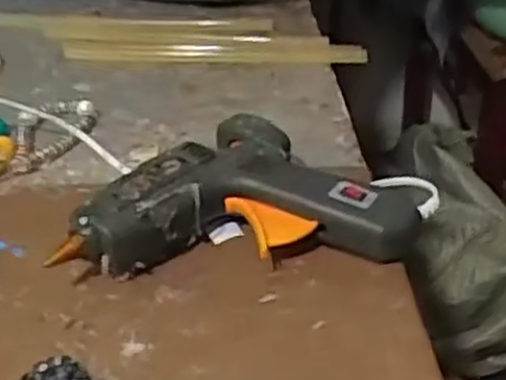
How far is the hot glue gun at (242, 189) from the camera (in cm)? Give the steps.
Edges: (71, 216), (438, 196)
Real size ≈ 23.5 cm
Apparent size = √((438 − 71)² + (216 − 196)²) = 368 px
Focal length ≈ 770 px
Distance from the camera = focal length × real size ÷ apparent size = 770 × 23.5 ÷ 368 = 49.2 cm
